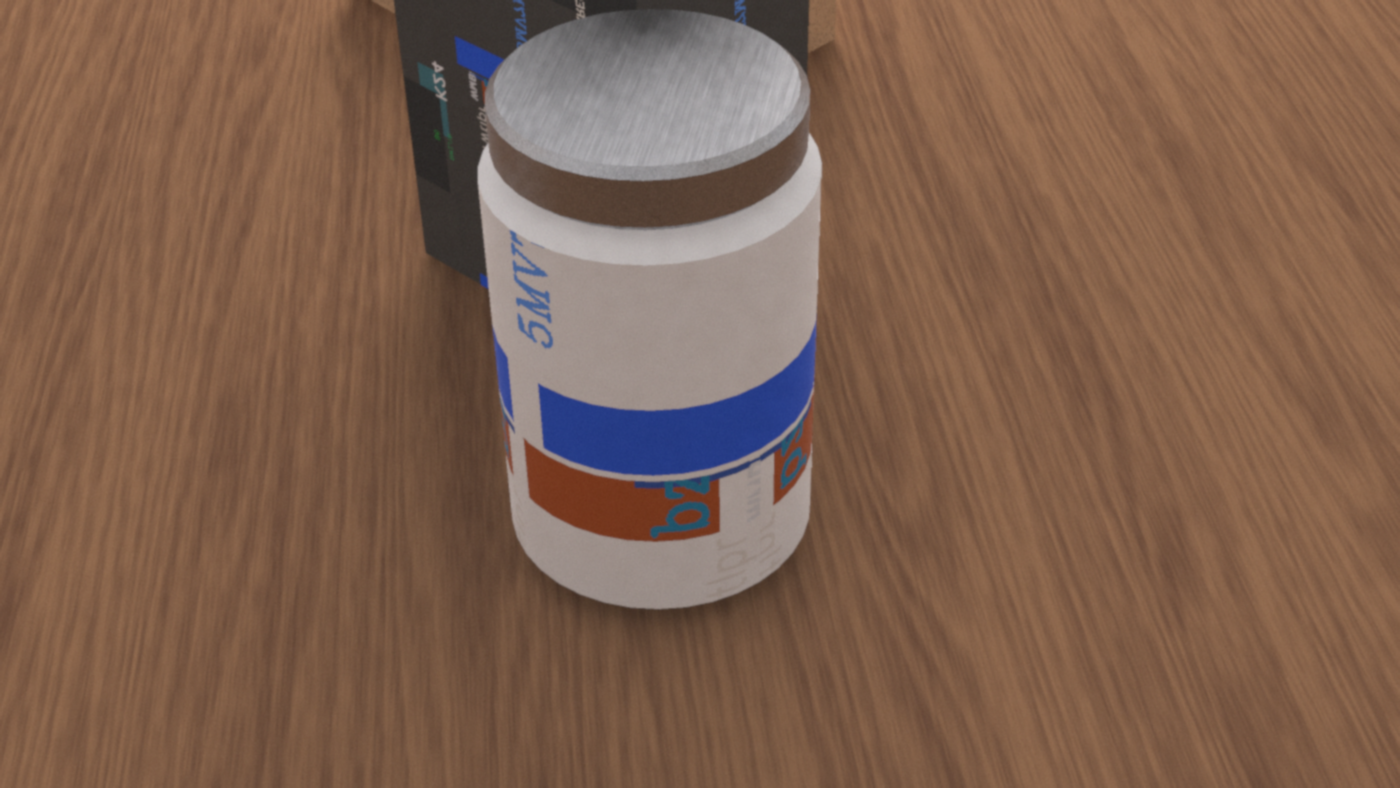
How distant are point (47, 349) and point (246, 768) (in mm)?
170

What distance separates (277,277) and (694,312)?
20.6 centimetres

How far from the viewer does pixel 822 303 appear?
0.538 meters

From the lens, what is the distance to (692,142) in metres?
0.374

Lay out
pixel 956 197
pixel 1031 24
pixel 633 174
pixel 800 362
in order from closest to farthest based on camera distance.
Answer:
pixel 633 174 < pixel 800 362 < pixel 956 197 < pixel 1031 24

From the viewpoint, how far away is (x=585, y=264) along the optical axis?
37.9 cm

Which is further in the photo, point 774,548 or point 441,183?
point 441,183

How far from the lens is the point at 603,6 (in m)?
0.447

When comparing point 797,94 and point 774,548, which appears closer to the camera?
point 797,94

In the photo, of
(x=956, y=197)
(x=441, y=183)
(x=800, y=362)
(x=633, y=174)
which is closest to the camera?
(x=633, y=174)

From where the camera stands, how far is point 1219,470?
18.97 inches

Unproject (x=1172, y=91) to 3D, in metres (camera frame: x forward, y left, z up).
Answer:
(0.626, -0.156, 0.100)

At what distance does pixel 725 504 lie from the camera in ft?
1.385

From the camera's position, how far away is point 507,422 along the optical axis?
432mm

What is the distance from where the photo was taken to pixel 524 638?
44.0 centimetres

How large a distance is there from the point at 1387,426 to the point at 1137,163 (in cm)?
13.4

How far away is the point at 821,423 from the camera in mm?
498

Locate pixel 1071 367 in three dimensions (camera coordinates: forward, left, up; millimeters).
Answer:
(515, -101, 7)

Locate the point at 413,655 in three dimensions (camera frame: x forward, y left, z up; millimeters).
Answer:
(436, 66, -60)

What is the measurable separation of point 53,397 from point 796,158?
23.4 cm

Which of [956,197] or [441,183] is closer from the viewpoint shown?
[441,183]

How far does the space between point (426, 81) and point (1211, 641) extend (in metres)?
0.251

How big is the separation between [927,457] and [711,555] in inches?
3.23
